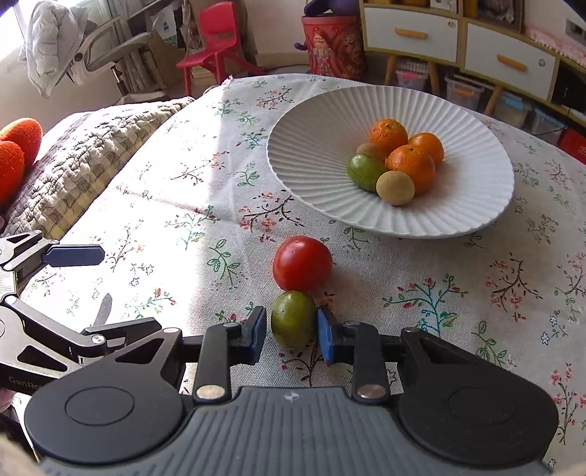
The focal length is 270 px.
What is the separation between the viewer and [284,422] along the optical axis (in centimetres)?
4.7

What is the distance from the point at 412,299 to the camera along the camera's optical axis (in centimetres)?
16.2

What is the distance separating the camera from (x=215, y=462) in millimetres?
36

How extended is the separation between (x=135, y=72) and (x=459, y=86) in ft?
6.587

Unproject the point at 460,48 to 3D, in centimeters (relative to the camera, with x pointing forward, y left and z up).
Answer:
(63.3, -61.3, 72.4)

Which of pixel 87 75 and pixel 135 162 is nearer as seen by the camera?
pixel 135 162

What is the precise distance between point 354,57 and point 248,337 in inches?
49.40

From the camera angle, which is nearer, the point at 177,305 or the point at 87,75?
the point at 177,305

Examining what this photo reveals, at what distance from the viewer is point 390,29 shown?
0.726 metres

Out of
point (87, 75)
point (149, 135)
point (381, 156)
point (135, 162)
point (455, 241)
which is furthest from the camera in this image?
point (87, 75)

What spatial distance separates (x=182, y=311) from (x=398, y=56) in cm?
117.6

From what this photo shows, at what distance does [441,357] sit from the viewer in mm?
71

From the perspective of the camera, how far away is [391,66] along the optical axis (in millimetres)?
893

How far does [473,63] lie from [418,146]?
928 mm

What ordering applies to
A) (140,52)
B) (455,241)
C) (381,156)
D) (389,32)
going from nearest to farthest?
1. (455,241)
2. (381,156)
3. (389,32)
4. (140,52)

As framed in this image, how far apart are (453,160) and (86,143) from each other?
473 millimetres

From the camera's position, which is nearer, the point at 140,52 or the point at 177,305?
the point at 177,305

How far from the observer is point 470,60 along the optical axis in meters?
0.646

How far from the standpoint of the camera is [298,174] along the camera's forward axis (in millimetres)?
199

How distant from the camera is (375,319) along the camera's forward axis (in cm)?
16.0

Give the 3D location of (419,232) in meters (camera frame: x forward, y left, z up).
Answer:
(0.144, -0.073, 0.009)

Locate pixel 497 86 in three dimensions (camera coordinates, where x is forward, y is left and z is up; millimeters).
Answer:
(671, -791, 620)

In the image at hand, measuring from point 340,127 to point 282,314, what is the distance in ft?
0.651
